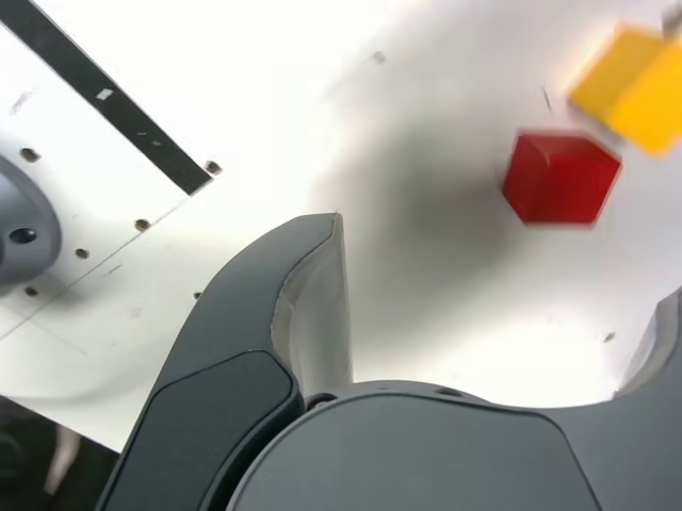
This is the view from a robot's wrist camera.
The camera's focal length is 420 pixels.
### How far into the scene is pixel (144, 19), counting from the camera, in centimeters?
roughly 19.9 cm

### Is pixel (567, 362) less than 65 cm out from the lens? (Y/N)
Y

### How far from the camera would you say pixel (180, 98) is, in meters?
roughly 0.220 m

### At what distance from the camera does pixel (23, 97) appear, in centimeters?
roughly 21.8 cm

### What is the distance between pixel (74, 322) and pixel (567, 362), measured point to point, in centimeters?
roughly 40.6 cm

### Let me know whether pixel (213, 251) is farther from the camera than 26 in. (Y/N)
N

